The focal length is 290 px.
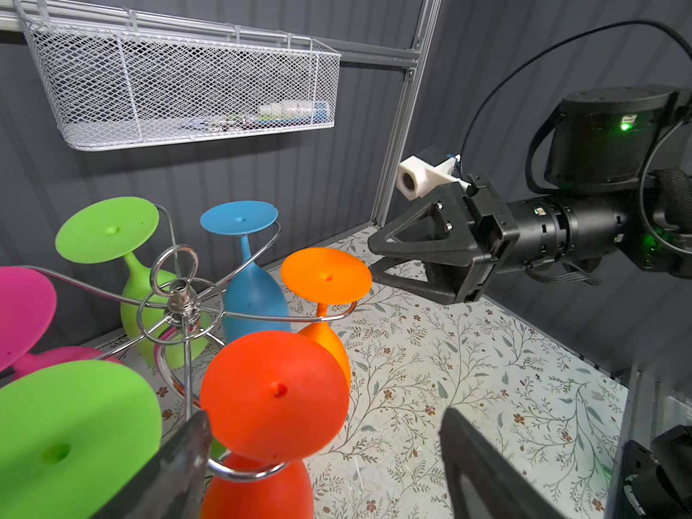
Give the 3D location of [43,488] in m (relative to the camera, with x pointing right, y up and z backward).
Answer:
(-0.114, -0.080, -0.101)

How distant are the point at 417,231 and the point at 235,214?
0.18 meters

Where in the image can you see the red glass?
(273, 394)

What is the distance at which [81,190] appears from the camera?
40.7 centimetres

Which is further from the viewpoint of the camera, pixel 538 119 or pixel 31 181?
pixel 538 119

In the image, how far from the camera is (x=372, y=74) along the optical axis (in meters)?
0.72

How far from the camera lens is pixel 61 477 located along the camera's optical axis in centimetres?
10.4

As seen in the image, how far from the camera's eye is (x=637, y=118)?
0.20m

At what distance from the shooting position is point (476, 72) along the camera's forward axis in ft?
2.34

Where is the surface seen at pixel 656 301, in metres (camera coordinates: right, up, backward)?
(0.619, -0.078, -0.632)

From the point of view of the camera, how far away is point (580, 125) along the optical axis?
0.708ft

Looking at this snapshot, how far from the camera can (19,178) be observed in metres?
0.35

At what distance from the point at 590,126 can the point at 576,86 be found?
21.15 inches

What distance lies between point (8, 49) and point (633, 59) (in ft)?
3.01

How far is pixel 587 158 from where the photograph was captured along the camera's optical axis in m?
0.22

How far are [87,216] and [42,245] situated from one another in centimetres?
29.5

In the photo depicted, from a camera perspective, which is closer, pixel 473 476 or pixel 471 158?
pixel 473 476

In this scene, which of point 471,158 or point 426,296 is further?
point 471,158
